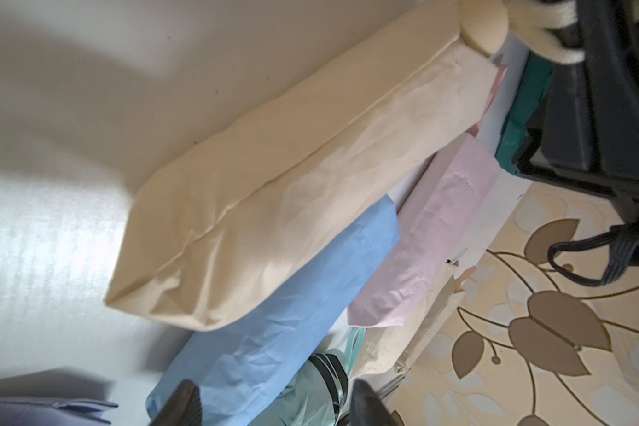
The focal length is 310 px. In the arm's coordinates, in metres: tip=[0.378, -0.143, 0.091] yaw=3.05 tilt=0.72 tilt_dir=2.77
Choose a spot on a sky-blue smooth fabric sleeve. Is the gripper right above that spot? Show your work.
Sky-blue smooth fabric sleeve: pixel (244, 359)
Where the gripper would land: (170, 261)
Offset right in the image ≈ 0.011 m
Offset up in the image ≈ -0.038 m
Image right, in the arm's axes = (cos(yaw), sin(yaw)) = (cos(3.05), sin(3.05)) = (-0.996, 0.091)
Image up, in the arm's axes = (-sin(yaw), cos(yaw)) = (-0.091, -0.996)
Move = offset right · image right + offset up · image up = 0.011 · (-0.996, 0.091) + (-0.038) · (-0.091, -0.996) = (-0.007, 0.039) m
New position = tip + move = (0.378, -0.143) + (-0.007, 0.039) = (0.371, -0.104) m
Distance to move = √((-0.007)² + 0.039²) = 0.040 m
Lined up (within 0.02 m)? 0.040 ≥ 0.02, so no
